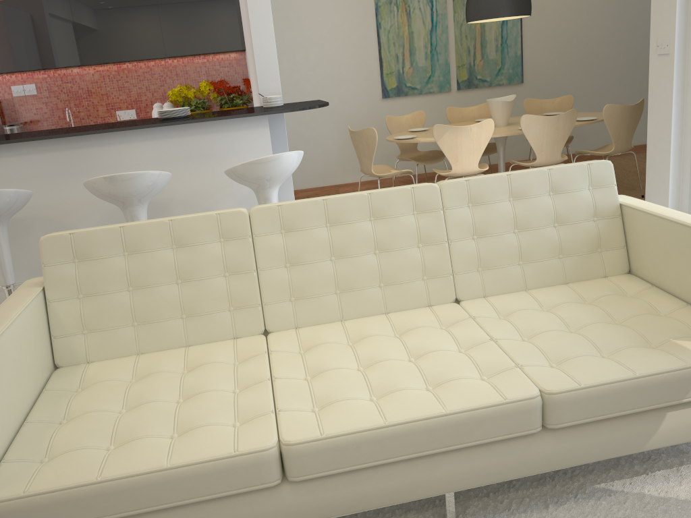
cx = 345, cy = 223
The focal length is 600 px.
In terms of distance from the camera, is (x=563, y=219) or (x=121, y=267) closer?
(x=121, y=267)

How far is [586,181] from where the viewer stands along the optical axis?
2556 mm

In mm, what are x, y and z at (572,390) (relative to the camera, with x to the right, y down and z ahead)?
(673, 496, 1771)

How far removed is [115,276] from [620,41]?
6936 mm

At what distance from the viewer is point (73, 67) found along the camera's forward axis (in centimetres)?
623

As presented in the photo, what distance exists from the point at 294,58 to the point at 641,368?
5484mm

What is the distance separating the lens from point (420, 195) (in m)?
2.44

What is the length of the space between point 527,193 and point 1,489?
209cm

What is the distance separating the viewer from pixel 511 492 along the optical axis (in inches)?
78.2

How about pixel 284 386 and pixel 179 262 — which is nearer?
pixel 284 386

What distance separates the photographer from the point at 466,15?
5.54m

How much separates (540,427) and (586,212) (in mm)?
1099

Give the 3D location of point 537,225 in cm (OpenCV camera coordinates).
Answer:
(81, 1, 251)

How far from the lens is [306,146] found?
6.85 m

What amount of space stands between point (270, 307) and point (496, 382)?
92cm

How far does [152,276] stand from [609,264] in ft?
6.17

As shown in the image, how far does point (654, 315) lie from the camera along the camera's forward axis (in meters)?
2.18

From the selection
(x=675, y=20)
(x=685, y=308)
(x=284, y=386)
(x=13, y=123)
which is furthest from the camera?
(x=13, y=123)

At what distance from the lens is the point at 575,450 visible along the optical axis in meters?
1.83

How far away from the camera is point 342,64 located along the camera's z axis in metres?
6.71

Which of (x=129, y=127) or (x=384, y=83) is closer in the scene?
(x=129, y=127)

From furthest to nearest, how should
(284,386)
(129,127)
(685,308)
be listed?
(129,127), (685,308), (284,386)

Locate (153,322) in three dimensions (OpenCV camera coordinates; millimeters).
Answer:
(-731, 377, 2274)
